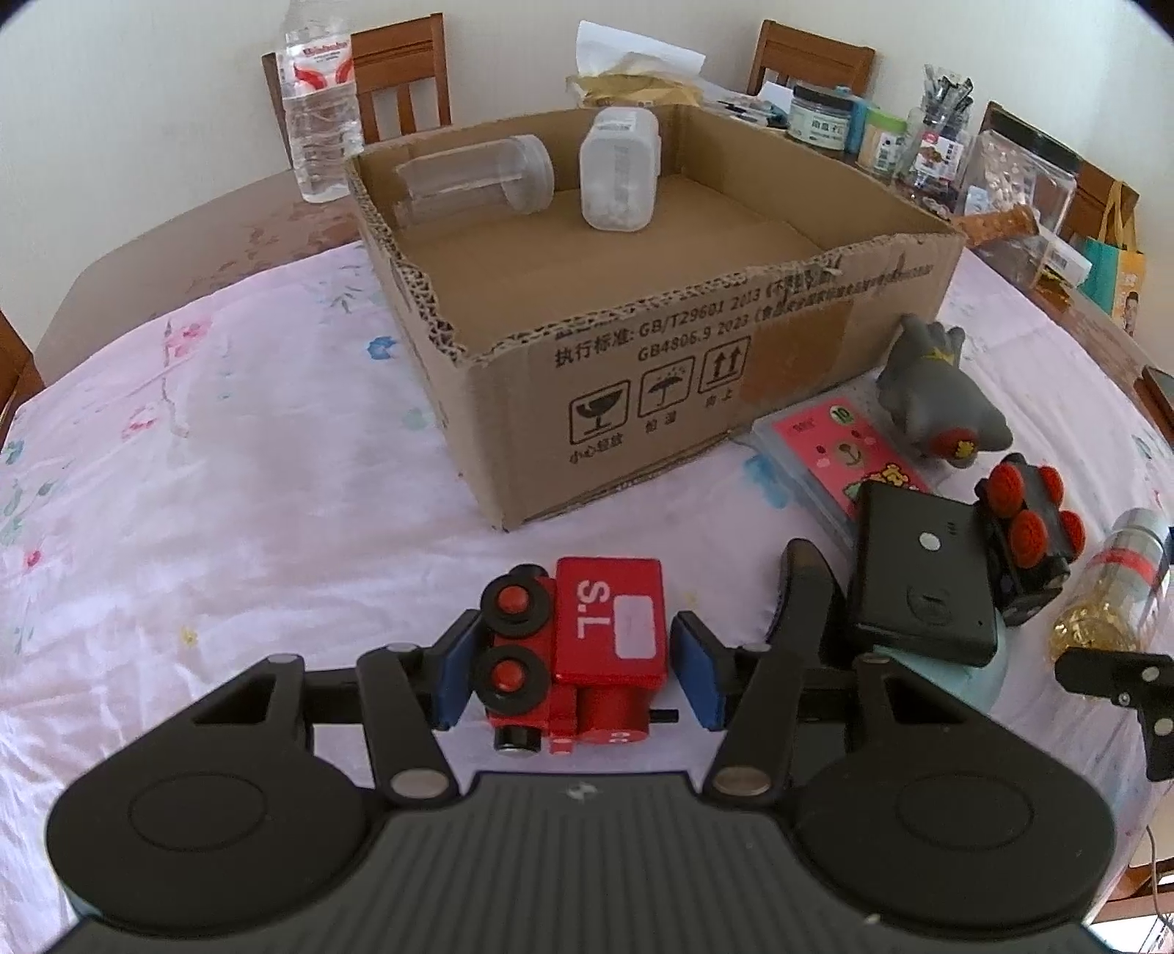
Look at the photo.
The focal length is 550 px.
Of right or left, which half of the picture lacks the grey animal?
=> left
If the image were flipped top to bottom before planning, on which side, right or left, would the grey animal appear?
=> right
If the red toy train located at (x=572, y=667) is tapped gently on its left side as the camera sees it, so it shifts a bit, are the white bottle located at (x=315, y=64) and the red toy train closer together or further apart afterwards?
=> further apart
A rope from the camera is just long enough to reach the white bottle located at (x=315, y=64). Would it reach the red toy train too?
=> yes
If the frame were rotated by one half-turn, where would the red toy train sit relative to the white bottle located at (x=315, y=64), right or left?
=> left
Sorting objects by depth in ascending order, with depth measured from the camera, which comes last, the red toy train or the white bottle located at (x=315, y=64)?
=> the white bottle
